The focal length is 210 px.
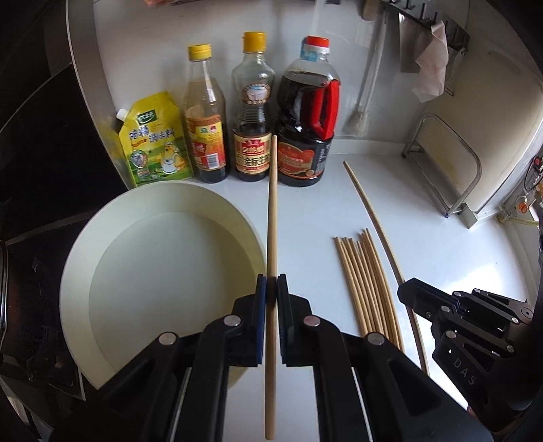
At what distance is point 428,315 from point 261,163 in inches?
12.61

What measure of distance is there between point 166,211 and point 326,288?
0.266 m

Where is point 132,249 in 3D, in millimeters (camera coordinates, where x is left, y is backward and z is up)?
(207, -261, -33)

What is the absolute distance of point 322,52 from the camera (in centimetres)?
20.5

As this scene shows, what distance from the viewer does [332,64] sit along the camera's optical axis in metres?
0.278

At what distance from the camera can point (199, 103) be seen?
0.813ft

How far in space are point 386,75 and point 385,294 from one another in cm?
41.6

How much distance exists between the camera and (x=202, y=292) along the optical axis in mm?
238

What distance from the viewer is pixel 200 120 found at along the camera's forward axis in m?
0.258

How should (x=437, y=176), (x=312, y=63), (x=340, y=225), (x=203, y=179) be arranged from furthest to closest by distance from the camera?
(x=437, y=176) > (x=203, y=179) > (x=340, y=225) > (x=312, y=63)

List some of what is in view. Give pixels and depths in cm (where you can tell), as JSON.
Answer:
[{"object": "wooden chopstick", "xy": [272, 218], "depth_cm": 14.9}, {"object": "brush", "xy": [356, 119], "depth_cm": 37.2}, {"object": "cutting board", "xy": [475, 163]}, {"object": "yellow seasoning pouch", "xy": [154, 143], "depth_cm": 31.3}, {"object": "white bowl", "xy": [112, 221], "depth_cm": 25.2}]

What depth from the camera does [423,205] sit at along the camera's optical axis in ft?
1.240

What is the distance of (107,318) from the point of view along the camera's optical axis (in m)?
0.200

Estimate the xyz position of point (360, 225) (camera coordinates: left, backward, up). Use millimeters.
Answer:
(-154, -336, 4)

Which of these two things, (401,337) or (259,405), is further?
(401,337)

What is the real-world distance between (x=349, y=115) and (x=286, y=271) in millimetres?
345

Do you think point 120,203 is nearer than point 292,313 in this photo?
No

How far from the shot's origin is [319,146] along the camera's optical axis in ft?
0.992
